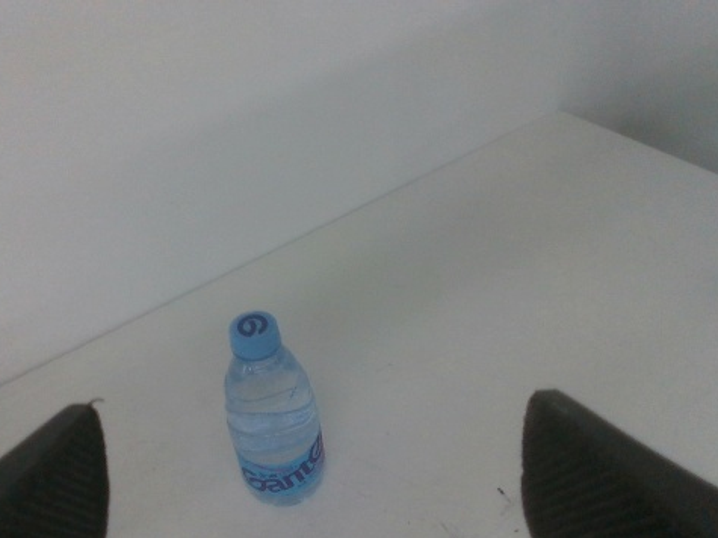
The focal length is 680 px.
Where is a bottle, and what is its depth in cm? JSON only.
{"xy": [269, 399], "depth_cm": 42.5}
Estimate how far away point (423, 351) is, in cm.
61.0
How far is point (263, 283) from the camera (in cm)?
71.7
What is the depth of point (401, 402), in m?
0.57
